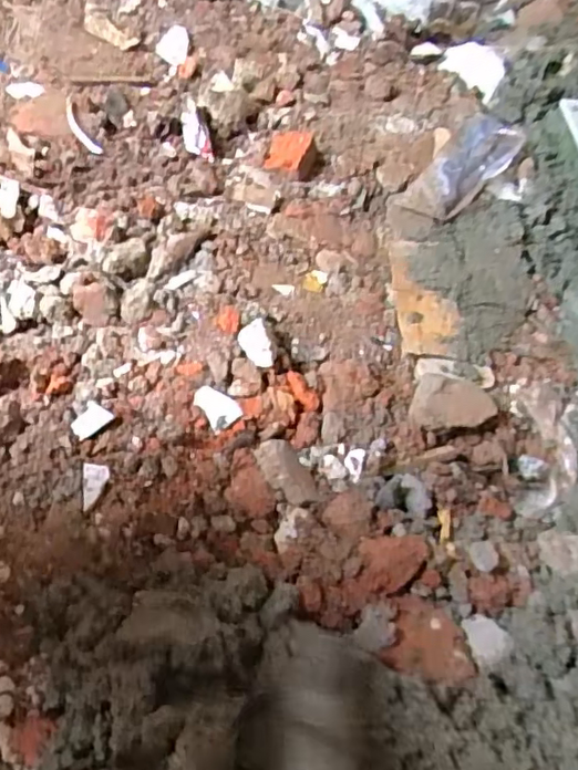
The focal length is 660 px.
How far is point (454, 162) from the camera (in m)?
0.71
